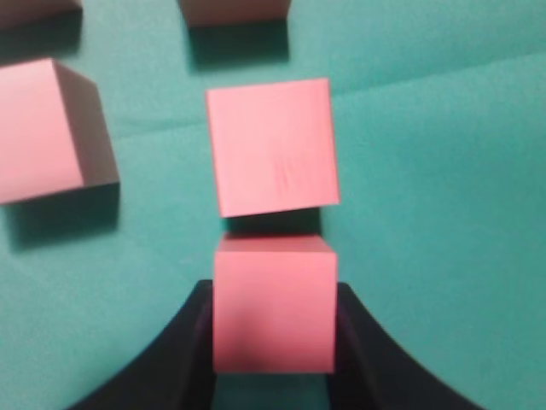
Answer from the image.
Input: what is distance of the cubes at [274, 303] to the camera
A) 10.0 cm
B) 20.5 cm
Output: A
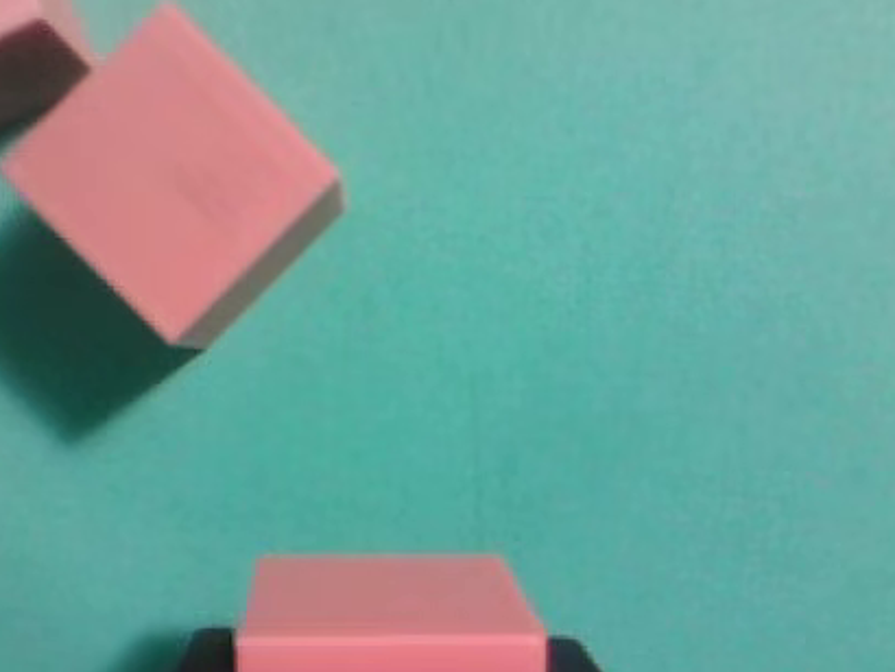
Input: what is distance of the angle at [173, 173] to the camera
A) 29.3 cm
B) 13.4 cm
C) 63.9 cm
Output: B
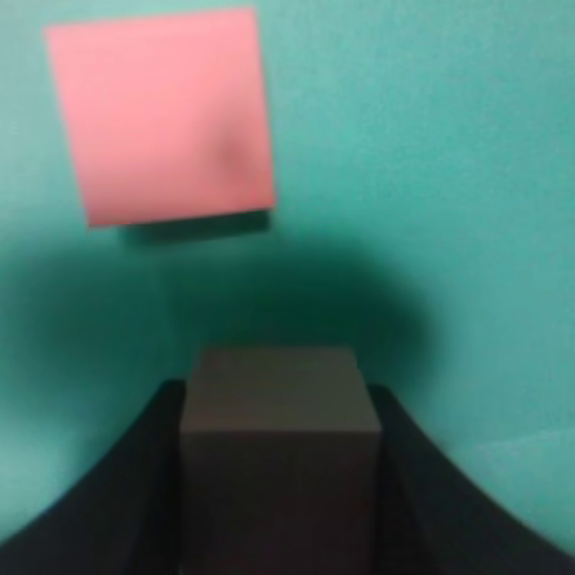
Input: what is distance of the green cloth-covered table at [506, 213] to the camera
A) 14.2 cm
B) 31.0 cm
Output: A
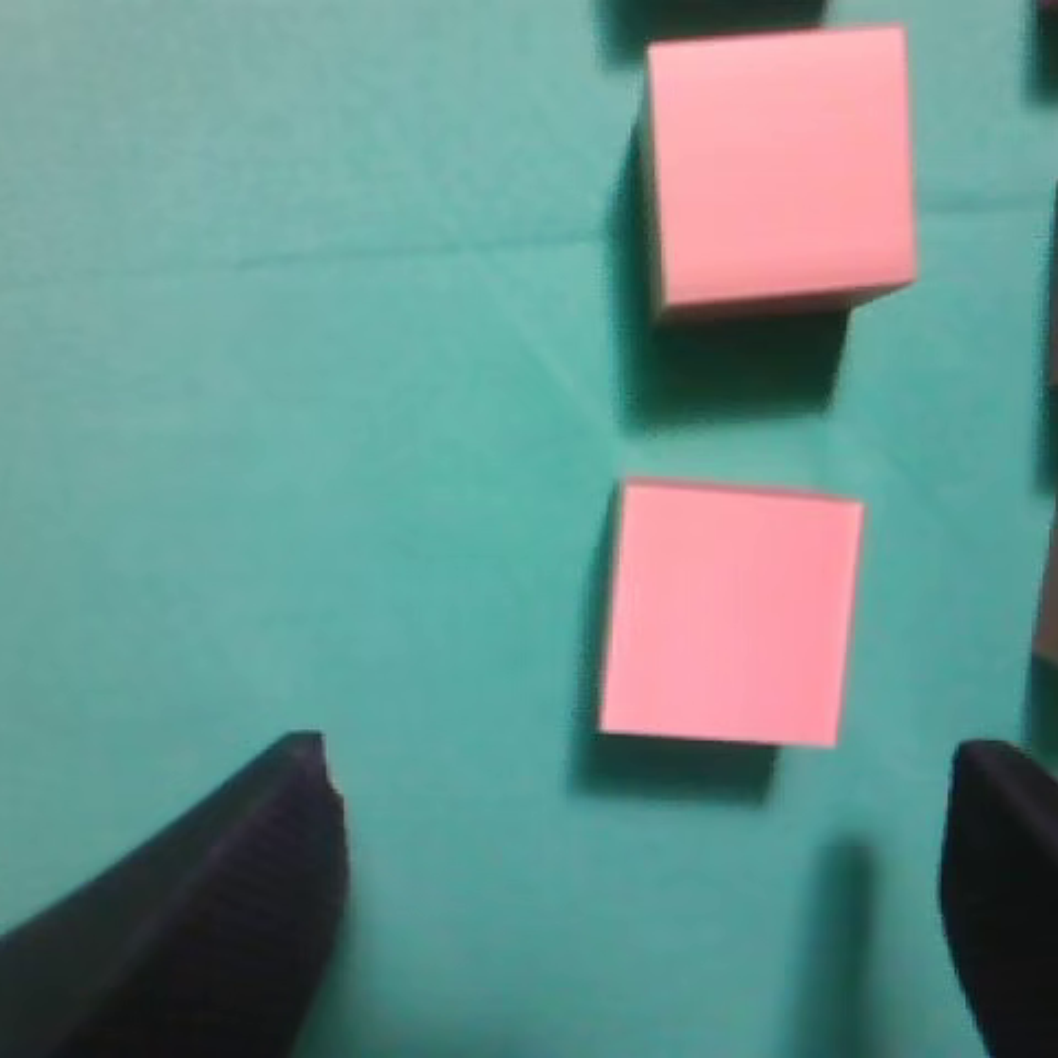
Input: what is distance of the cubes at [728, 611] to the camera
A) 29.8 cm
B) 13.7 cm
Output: B
